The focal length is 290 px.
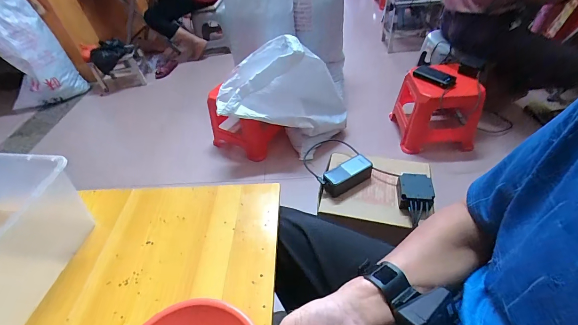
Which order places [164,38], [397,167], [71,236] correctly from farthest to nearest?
[164,38] → [397,167] → [71,236]

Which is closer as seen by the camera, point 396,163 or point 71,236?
point 71,236

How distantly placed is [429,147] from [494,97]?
0.372 metres

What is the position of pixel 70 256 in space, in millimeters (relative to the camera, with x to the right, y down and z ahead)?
(-383, 165, 507)

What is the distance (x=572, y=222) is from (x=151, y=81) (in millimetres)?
1830

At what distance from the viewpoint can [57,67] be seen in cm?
148.8

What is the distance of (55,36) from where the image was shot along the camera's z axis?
1491 mm

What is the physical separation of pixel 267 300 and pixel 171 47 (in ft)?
5.836

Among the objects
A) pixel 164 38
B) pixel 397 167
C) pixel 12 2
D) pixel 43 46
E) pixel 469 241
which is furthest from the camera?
pixel 164 38

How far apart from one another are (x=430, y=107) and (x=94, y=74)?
5.626ft

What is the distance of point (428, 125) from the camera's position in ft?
3.942

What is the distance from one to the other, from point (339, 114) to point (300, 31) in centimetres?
44.2

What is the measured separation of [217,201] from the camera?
540 millimetres

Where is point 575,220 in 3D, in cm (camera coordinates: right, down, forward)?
(21.0, 4.2, 21.2)

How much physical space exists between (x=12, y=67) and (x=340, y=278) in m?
1.789

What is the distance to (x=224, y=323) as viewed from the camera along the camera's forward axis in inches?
15.37

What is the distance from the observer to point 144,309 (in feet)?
1.384

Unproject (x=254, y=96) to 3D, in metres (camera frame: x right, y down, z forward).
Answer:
(-0.131, -0.250, 1.094)

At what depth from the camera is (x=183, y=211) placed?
1.740 ft

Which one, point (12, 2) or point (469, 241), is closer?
point (469, 241)

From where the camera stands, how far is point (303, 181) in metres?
1.162

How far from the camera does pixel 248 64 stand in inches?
41.96

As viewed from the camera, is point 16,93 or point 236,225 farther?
point 16,93
